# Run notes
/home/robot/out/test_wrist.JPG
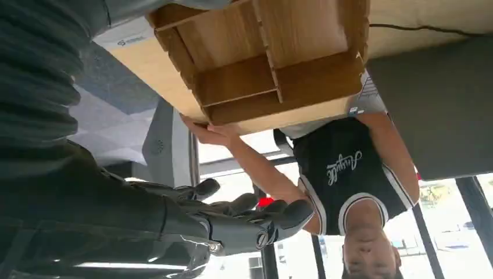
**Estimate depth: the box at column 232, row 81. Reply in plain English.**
The box at column 232, row 81 sits 31.1 centimetres from the camera.

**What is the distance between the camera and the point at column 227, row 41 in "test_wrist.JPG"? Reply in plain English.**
The camera sees the point at column 227, row 41 in "test_wrist.JPG" at a depth of 29.7 centimetres.

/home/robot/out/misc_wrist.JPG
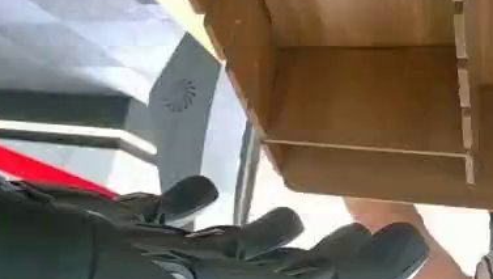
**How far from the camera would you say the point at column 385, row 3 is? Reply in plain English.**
The point at column 385, row 3 appears at a camera distance of 24.7 centimetres.

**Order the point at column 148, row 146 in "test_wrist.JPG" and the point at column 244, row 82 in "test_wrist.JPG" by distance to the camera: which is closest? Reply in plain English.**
Looking at the point at column 148, row 146 in "test_wrist.JPG" and the point at column 244, row 82 in "test_wrist.JPG", the camera sits closer to the point at column 244, row 82 in "test_wrist.JPG".

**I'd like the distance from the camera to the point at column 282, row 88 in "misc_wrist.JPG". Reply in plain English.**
The point at column 282, row 88 in "misc_wrist.JPG" is at a depth of 28.3 centimetres.

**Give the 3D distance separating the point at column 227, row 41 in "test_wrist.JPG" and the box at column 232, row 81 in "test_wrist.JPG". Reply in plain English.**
Straight-line distance, the point at column 227, row 41 in "test_wrist.JPG" to the box at column 232, row 81 in "test_wrist.JPG": 4.8 centimetres.

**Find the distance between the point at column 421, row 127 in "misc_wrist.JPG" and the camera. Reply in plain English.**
Seen from the camera, the point at column 421, row 127 in "misc_wrist.JPG" lies at a depth of 24.7 centimetres.

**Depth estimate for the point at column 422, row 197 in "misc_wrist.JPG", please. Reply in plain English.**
The z-distance from the camera to the point at column 422, row 197 in "misc_wrist.JPG" is 26.2 centimetres.

